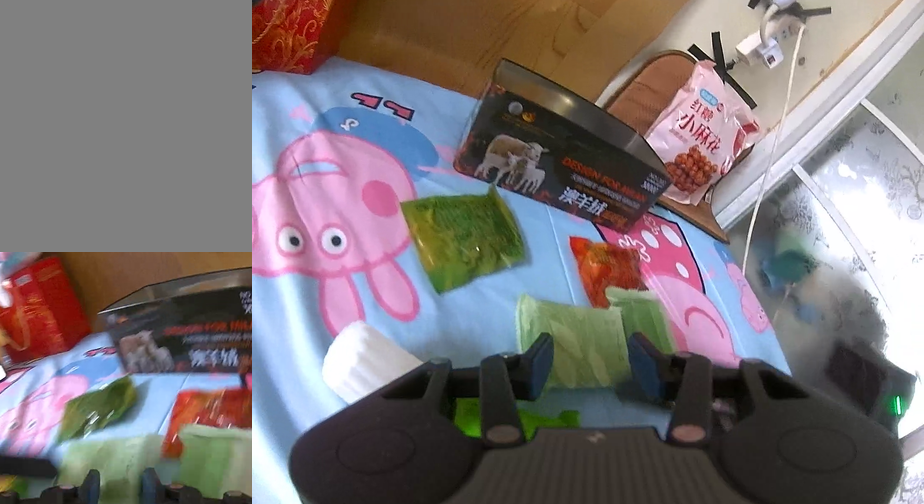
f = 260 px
[request] I'd like the distance from the camera to the black box seen at (x=205, y=333).
A) 493 mm
B) 235 mm
[reply] B
[request] how far apart the red bag seen at (x=40, y=308) and the black box seen at (x=205, y=333)
A) 365 mm
B) 79 mm
C) 170 mm
[reply] A
[request] Tell me how far it is between the red packet seen at (x=226, y=409) and the surface at (x=240, y=294).
A) 94 mm
B) 177 mm
C) 50 mm
[reply] A
[request] Checking: how far is the red bag seen at (x=40, y=308) from my camera right now?
A) 891 mm
B) 1603 mm
C) 2886 mm
D) 495 mm
[reply] D
[request] What depth does the camera see the surface at (x=113, y=417) at?
A) 142 mm
B) 241 mm
C) 84 mm
[reply] B
[request] Can you tell how far the surface at (x=240, y=294) is from the camera?
A) 415 mm
B) 196 mm
C) 878 mm
[reply] B
[request] Can you tell me whether the pale green packet seen at (x=115, y=466) or the surface at (x=3, y=369) is closer to the camera?
A) the surface at (x=3, y=369)
B) the pale green packet seen at (x=115, y=466)
[reply] B
[request] farther from camera: the surface at (x=158, y=287) or the red packet seen at (x=226, y=409)?
A) the surface at (x=158, y=287)
B) the red packet seen at (x=226, y=409)
[reply] A
